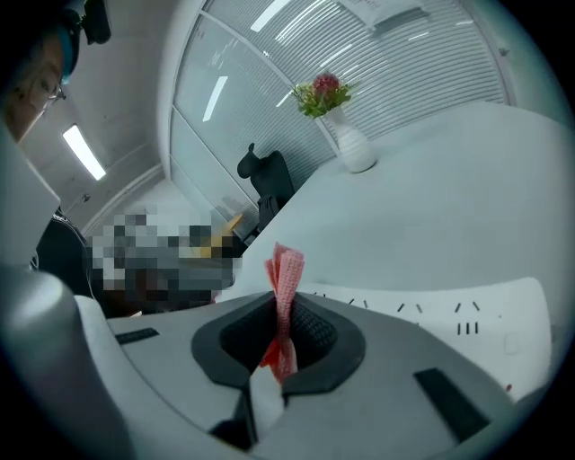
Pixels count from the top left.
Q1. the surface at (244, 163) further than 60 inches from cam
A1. nope

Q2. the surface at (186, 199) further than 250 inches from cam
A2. nope

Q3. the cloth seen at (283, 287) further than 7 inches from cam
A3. nope

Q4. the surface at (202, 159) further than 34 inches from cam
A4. yep

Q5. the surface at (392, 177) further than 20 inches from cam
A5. nope

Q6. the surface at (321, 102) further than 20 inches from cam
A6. nope

